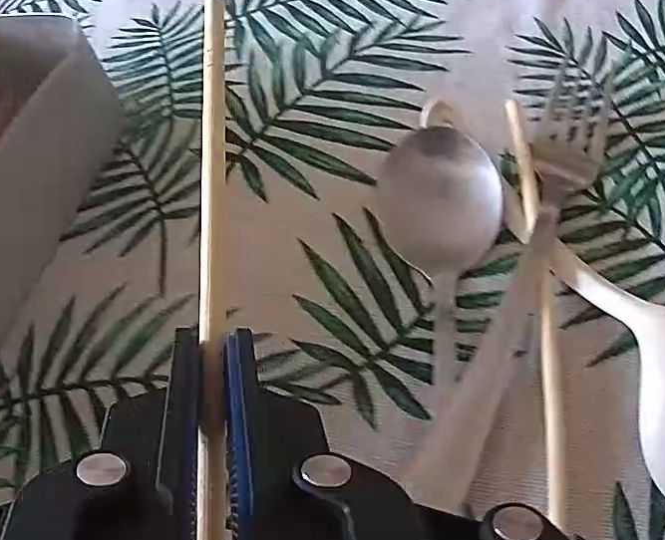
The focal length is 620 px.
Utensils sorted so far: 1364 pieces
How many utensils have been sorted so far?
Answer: 1364 pieces
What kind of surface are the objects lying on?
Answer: They are on a pale cloth printed with green palm leaves.
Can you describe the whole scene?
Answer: A black gripper with two jaws grasps a light wooden stick that points up the image. To its right, a fork, spoons and another wooden stick lie in an overlapping pile on a pale cloth with green fronds. Part of a greyish, straight-sided object shows at the upper left.
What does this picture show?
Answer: A black gripper holds a thin wooden stick above a leaf-patterned cloth, with a fork, spoons and another stick lying to the right.
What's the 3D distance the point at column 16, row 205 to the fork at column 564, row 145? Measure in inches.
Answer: Roughly 8.0 in
